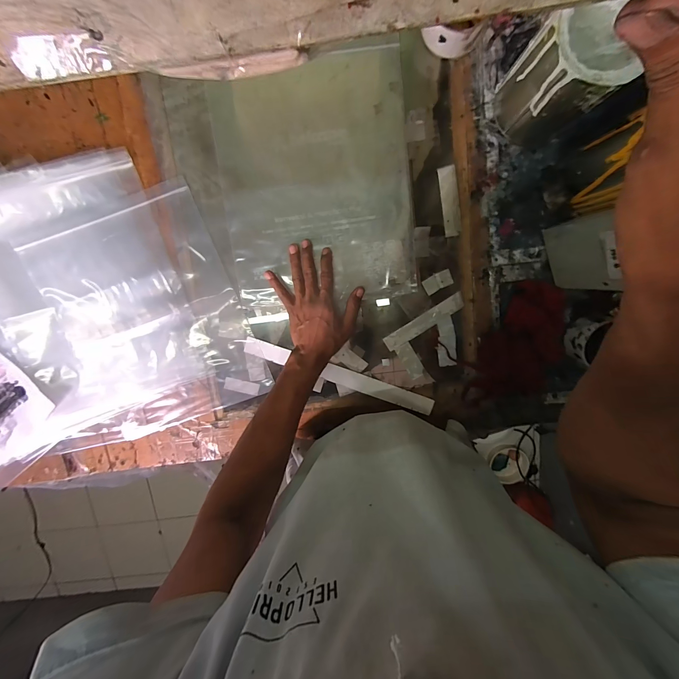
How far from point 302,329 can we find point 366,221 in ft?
0.630

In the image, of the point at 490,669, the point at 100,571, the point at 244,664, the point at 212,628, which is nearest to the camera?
the point at 490,669

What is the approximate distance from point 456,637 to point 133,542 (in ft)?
6.094

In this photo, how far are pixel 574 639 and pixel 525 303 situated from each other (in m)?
0.417

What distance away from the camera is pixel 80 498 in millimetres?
1351

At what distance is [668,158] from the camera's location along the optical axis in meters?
0.114

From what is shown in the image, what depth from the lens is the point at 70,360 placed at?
495 mm

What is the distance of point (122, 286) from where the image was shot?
48.8cm

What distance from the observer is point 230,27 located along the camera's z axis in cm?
9.4

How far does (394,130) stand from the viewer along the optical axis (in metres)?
0.448

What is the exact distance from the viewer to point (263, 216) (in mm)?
466

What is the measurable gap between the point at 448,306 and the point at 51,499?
1837mm

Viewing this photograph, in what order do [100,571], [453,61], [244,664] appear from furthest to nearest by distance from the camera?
1. [100,571]
2. [453,61]
3. [244,664]

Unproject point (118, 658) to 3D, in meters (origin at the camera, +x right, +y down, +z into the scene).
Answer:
(-0.135, 0.195, 0.188)

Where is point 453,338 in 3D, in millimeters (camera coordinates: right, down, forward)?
(187, -2, 503)

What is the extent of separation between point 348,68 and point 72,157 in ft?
1.383

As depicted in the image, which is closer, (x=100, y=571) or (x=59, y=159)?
(x=59, y=159)

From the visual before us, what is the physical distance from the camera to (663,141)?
0.374ft

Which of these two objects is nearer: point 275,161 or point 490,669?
point 490,669

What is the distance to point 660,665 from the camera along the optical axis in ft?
0.575

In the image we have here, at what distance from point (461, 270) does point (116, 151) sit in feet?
1.795

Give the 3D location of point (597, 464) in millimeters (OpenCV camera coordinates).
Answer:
(215, 105, 257)

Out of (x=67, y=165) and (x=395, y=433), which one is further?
(x=67, y=165)
